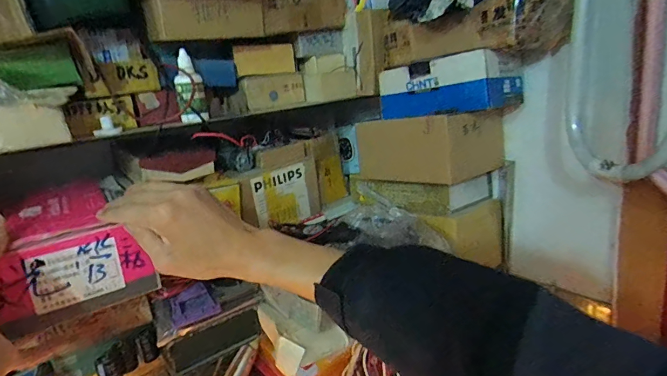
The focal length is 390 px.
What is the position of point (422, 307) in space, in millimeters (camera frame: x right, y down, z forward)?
(79, 105, 346)

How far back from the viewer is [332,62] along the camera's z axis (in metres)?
0.675

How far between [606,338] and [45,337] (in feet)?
1.871

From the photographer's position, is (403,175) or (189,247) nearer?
(189,247)

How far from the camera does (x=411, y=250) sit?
364mm

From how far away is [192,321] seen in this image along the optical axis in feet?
1.594

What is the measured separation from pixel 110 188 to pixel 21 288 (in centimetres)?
15.7

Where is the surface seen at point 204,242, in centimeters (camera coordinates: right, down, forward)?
(-12.3, 5.2, 37.4)

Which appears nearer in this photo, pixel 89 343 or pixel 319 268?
pixel 319 268

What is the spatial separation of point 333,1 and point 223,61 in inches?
8.46

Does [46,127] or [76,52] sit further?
[76,52]

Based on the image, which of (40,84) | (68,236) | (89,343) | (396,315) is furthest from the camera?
(89,343)

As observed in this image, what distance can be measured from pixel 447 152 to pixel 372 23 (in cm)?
25.9

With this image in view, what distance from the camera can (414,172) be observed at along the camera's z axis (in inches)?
22.41

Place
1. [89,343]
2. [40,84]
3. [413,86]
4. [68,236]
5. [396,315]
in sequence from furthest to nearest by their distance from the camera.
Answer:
[413,86] > [89,343] > [40,84] > [68,236] > [396,315]

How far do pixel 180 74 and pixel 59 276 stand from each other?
27.8 centimetres

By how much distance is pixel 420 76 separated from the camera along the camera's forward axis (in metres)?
0.563

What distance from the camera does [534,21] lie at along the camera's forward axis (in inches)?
18.19

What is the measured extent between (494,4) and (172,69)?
0.415 m

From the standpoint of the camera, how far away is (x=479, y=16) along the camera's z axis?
0.489 m

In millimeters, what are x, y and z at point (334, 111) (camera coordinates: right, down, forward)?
(2, -149, 762)

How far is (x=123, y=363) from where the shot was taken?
504 mm

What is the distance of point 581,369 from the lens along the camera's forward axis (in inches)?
11.55
